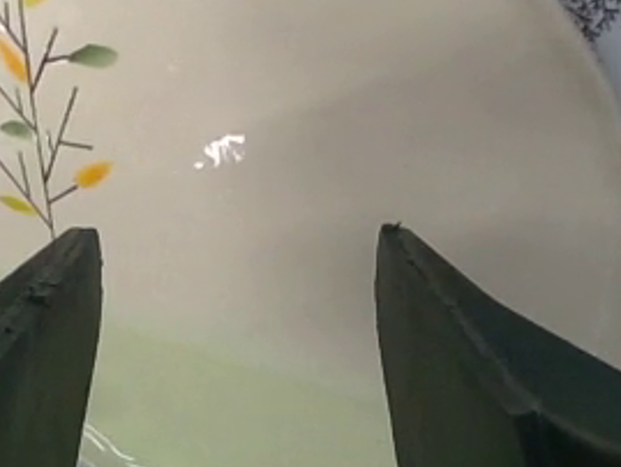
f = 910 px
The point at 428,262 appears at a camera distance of 4.9 in.
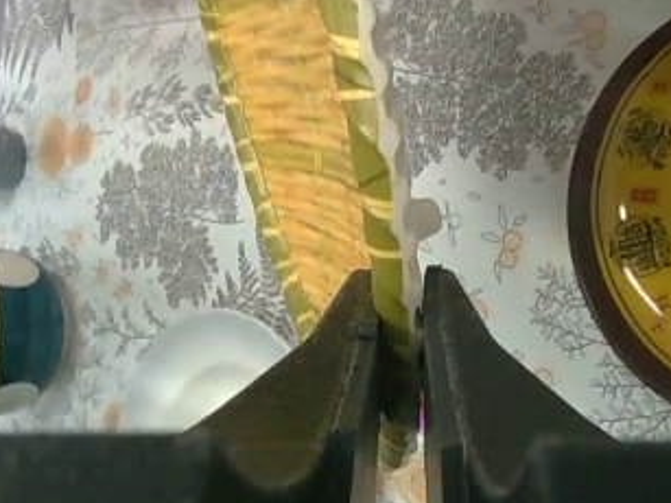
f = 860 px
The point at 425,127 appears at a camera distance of 15.6 in.
